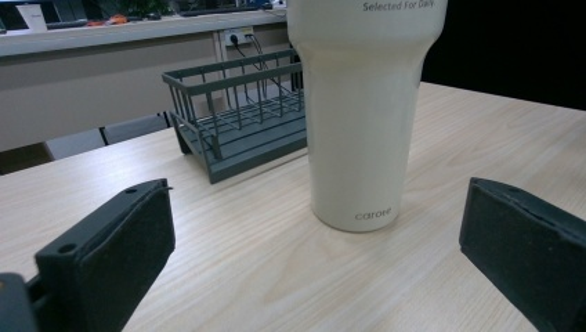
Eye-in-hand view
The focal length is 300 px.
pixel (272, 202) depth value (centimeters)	28.4
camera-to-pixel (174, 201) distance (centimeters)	29.6
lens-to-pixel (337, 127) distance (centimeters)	19.8
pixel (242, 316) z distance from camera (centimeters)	18.3
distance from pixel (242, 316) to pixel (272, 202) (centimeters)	11.6
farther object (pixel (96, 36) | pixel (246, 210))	pixel (96, 36)
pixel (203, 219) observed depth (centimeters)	26.8
